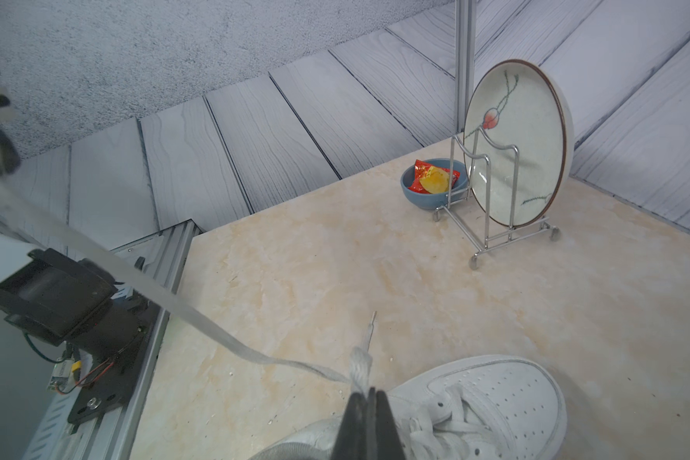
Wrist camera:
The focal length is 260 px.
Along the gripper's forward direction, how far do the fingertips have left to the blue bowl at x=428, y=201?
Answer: roughly 34.9 centimeters
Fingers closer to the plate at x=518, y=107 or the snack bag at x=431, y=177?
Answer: the plate
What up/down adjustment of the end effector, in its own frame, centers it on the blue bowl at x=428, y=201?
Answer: down by 3.8 centimeters
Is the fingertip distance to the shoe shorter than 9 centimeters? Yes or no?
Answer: no
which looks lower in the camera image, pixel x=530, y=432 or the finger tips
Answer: pixel x=530, y=432
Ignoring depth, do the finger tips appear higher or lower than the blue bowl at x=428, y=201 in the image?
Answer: lower
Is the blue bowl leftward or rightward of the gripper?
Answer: right
